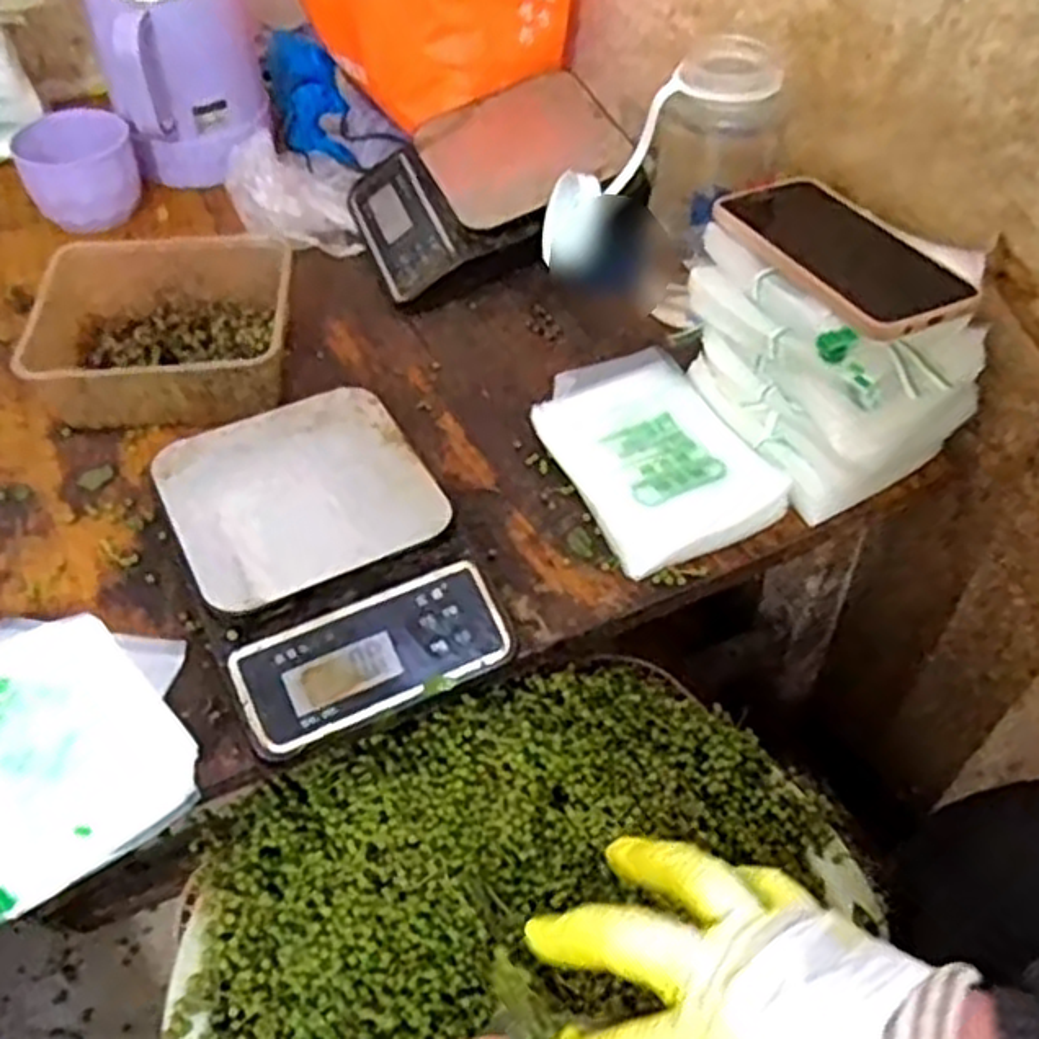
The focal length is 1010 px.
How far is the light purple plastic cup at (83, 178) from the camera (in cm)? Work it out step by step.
Endpoints: (13, 163), (138, 164)
True size ≈ 10.6 cm
Size in pixels = √((138 - 13)² + (164 - 163)²) = 125 px
Depth = focal length × true size / size in pixels = 1010 × 10.6 / 125 = 85.6 cm
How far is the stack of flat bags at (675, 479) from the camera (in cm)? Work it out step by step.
Endpoints: (602, 362), (721, 548)
True size ≈ 14.4 cm
Size in pixels = √((721 - 602)² + (548 - 362)²) = 221 px
Depth = focal length × true size / size in pixels = 1010 × 14.4 / 221 = 65.8 cm
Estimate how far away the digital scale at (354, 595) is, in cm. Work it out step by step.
Endpoints: (263, 413), (391, 713)
True size ≈ 18.9 cm
Size in pixels = √((391 - 263)² + (713 - 413)²) = 326 px
Depth = focal length × true size / size in pixels = 1010 × 18.9 / 326 = 58.6 cm
